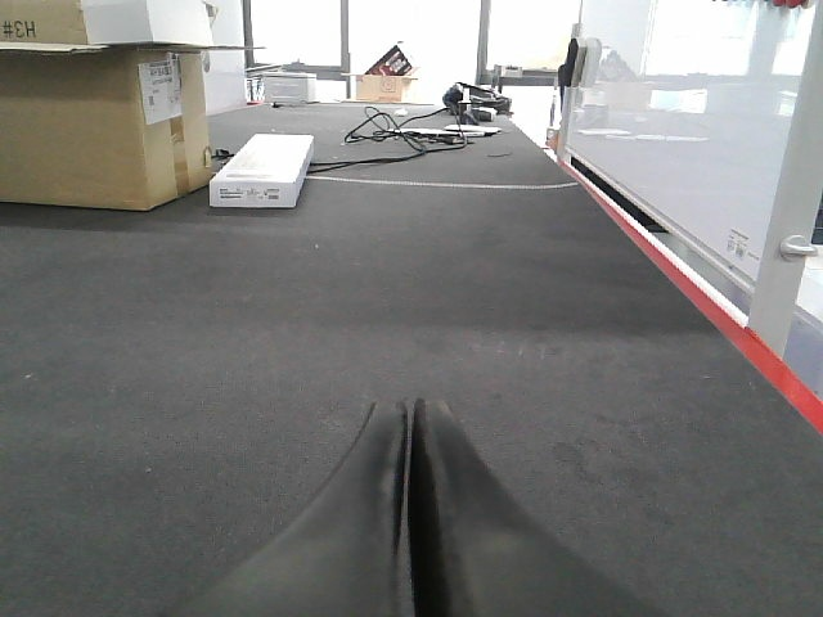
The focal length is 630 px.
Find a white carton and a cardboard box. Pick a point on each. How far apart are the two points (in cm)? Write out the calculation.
White carton: pixel (264, 176), depth ≈ 107.6 cm
Cardboard box: pixel (104, 129), depth ≈ 95.6 cm
Gap in the image plane ≈ 21.5 cm
Depth gap = 107.6 − 95.6 = 12.0 cm
Distance = √(gap in the image plane² + depth gap²) = √(21.5² + 12.0²) = 24.6 cm
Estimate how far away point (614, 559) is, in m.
0.340
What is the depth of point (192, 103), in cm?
111.0
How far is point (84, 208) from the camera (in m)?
1.007
